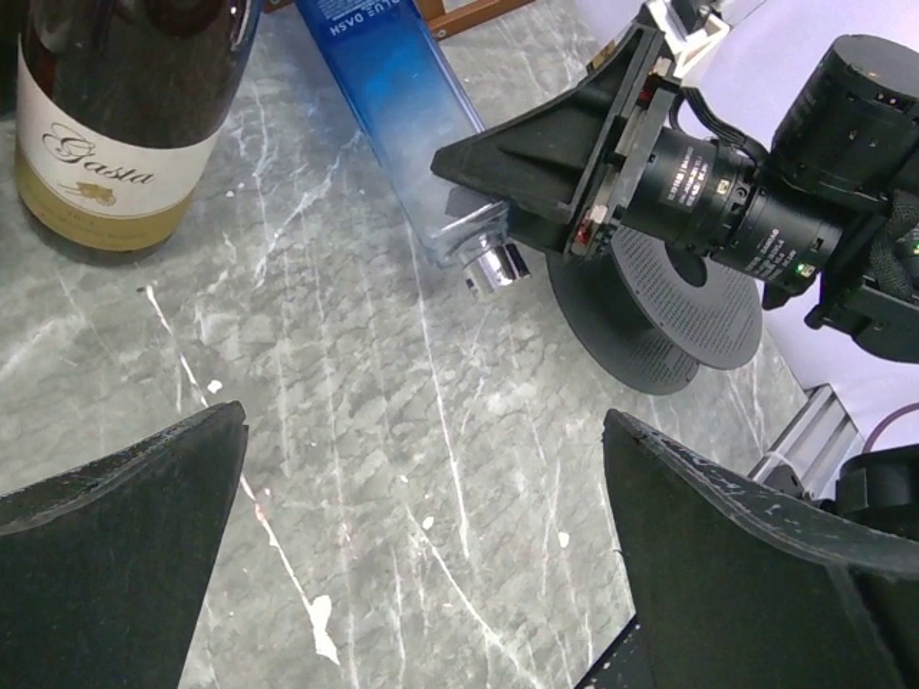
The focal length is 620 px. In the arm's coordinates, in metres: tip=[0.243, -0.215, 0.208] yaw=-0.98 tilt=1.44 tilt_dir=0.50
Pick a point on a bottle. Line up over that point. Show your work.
Bottle: at (129, 63)
Going straight down, the gripper lands at: (205, 556)
Gap right in the picture ≈ -0.089 m
Gap up in the picture ≈ 0.125 m
Picture right, in the arm's axes = (cos(yaw), sin(yaw)) = (cos(-0.98), sin(-0.98)) = (0.557, -0.830)
Picture up, in the arm's axes = (-sin(yaw), cos(yaw)) = (0.830, 0.557)
Move = gap right × picture right + gap up × picture up = -0.089 × (0.557, -0.830) + 0.125 × (0.830, 0.557) = (0.054, 0.143) m
Goal = tip + move = (0.243, -0.215) + (0.054, 0.143) = (0.297, -0.072) m
Length of the move = √(0.054² + 0.143²) = 0.153 m
Lined up to begin with (within 0.02 m)? 0.153 ≥ 0.02, so no
